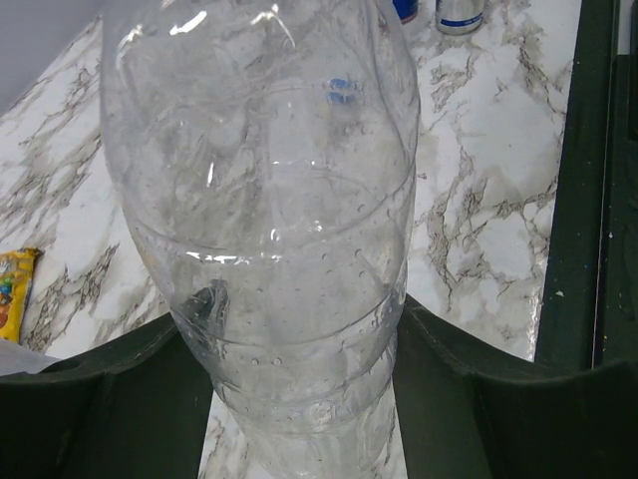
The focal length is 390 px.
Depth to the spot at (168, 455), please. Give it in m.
That's 0.094 m.
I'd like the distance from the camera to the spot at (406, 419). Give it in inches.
I'd estimate 4.4 in.
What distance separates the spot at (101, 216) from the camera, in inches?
Around 16.2 in.
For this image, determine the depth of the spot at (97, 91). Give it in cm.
Roughly 53.2 cm from the viewpoint.
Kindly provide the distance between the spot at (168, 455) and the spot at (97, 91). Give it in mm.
Just about 578 mm.
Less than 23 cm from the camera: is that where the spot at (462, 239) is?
no
